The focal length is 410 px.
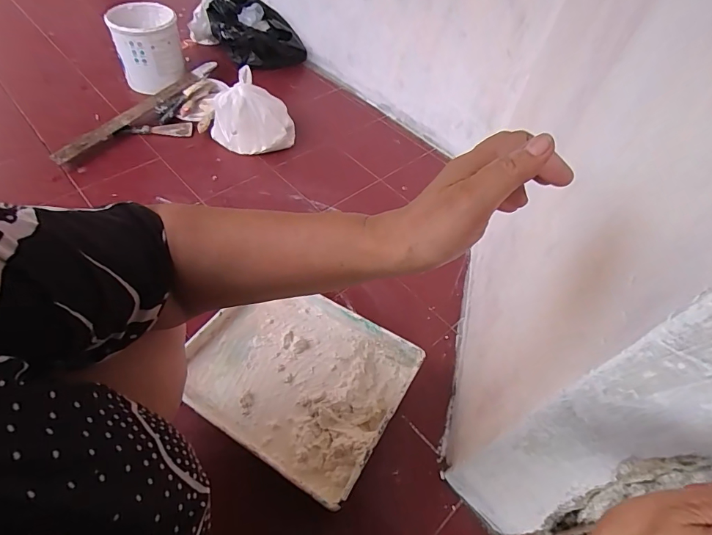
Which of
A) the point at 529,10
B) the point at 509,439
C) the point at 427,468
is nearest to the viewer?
the point at 509,439

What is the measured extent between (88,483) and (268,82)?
114.4 cm

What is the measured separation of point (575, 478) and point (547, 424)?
7.0 cm

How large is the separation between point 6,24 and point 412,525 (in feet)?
5.658

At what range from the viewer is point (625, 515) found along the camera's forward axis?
25.0 cm

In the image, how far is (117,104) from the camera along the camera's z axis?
1117 mm

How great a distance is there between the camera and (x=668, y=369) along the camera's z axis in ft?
0.946

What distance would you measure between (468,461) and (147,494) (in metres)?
0.442

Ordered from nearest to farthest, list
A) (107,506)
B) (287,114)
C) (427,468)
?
(107,506) → (427,468) → (287,114)

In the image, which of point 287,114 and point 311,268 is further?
point 287,114

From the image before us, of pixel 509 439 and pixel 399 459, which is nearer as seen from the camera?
pixel 509 439

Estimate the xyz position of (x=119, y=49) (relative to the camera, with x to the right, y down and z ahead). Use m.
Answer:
(-0.604, -0.555, 1.020)

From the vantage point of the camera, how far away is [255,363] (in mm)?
702

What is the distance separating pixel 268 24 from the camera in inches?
47.58

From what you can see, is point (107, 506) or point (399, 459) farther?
point (399, 459)

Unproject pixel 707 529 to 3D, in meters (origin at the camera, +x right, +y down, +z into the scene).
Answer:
(0.189, 0.141, 0.226)

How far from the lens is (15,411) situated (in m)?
0.206

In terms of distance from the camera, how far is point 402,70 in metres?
1.139

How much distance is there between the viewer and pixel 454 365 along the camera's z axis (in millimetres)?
772

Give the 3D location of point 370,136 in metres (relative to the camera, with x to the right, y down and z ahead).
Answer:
(0.041, -0.376, 1.163)

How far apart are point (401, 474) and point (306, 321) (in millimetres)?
301

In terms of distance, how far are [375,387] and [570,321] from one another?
0.381 meters

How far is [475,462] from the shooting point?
0.548m
